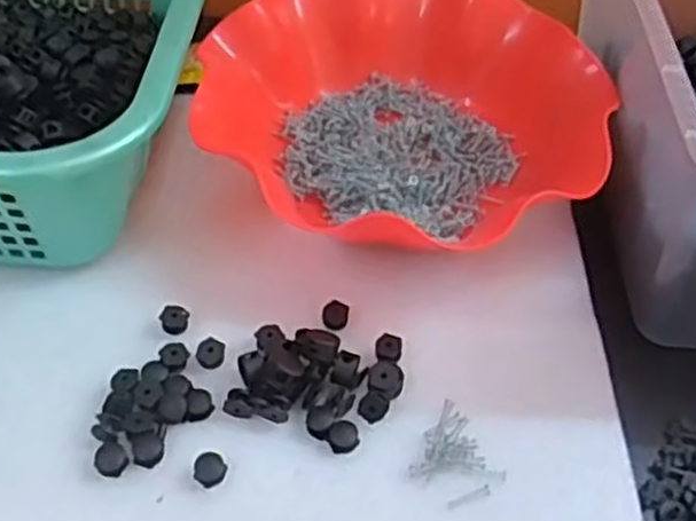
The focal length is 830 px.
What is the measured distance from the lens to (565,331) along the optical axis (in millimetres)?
426

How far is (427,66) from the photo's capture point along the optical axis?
1.742 ft

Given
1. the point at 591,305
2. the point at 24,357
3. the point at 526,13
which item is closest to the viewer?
the point at 24,357

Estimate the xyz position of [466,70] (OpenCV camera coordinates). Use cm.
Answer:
(7.5, -12.0, 52.2)

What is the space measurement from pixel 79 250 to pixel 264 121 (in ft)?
0.456

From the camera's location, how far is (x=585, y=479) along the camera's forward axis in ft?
1.204

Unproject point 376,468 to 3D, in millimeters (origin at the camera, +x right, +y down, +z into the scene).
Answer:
(13, 93, 369)

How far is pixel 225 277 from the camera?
43.6 cm

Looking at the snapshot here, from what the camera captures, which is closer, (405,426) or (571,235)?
(405,426)

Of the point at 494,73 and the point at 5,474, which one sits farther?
the point at 494,73

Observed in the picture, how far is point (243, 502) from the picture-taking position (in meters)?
0.356

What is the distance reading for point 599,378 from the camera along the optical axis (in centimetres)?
40.6

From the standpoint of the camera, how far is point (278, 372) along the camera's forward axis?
375 millimetres

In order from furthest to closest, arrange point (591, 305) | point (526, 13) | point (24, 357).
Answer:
point (526, 13), point (591, 305), point (24, 357)

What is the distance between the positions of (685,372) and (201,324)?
248 mm

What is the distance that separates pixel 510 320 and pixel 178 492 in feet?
0.612

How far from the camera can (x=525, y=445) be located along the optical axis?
37.8 cm

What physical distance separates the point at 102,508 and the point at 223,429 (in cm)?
6.1

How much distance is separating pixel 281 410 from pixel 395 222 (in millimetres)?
104

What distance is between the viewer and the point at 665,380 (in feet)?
1.388

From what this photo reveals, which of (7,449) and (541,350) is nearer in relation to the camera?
(7,449)

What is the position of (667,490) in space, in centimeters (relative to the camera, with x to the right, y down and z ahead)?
(14.5, 10.5, 37.9)

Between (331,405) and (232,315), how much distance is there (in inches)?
2.85
